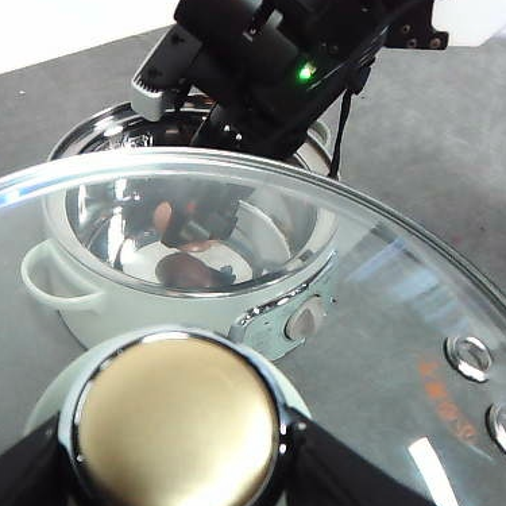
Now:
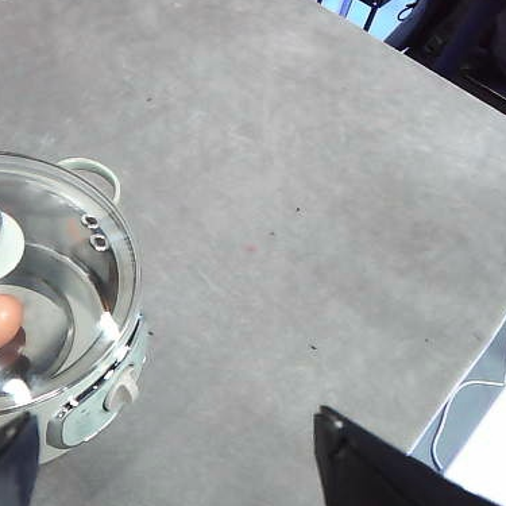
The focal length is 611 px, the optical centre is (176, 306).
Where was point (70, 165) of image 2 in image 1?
hidden
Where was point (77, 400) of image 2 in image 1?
[260, 309]
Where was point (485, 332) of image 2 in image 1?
out of view
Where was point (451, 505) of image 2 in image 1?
on the gripper
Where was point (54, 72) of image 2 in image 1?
hidden
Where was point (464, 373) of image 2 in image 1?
out of view
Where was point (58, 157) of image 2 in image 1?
hidden
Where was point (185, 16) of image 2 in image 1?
hidden
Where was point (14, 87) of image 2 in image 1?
hidden
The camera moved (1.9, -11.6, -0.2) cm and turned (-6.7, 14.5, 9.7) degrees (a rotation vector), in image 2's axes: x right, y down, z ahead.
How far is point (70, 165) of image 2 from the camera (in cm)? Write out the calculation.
Same point in image 1: hidden, so can't triangulate
Depth by eye ≈ 54.3 cm
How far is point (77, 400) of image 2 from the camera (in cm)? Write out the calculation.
Same point in image 1: (260, 309)
Lens distortion: small
Corrected for the turn = (260, 309) rotated by (6.7, -14.5, -9.7) degrees = (98, 236)
Parallax in y = 236 - 400 = -164 px
Pixels from centre = 236 - 306 = -70 px
Depth = (focal length * move down - pixels from centre * move ahead) / parallax = (611 * (-11.6) - (-70) * (-0.2)) / (-164) = (-7087.6 - 14) / (-164) = -7101.6 / (-164) = 43.3 cm
